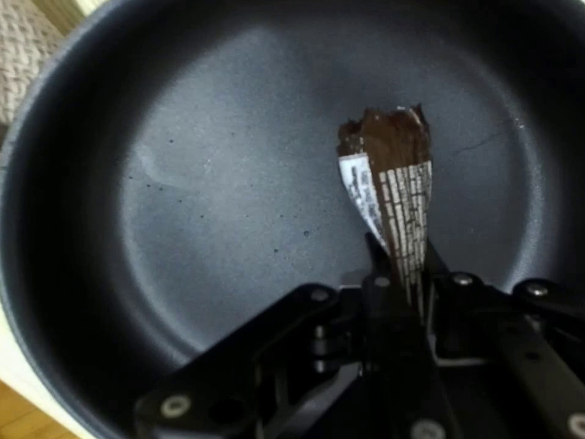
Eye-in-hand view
Q: Let me know the depth of the pan located at [239, 159]. In cm, please.
A: 22.6 cm
Q: In terms of depth, which comes first from the camera: the brown packet located at [392, 183] or the surface at [55, 354]?
A: the brown packet located at [392, 183]
Q: Tell me the distance from the viewpoint to the surface at [570, 57]. In cm, please.
A: 16.3 cm
Q: What's the depth of the surface at [465, 93] in this frame? In cm, please.
A: 21.0 cm
Q: Find the distance between the surface at [523, 46] and the camera. In cm, please.
A: 17.8 cm
Q: Please tell me the depth of the surface at [114, 293] as seen from the camera. In cm, please.
A: 24.4 cm
Q: How far does the camera sit from the surface at [269, 127]? In cm, please.
A: 22.0 cm
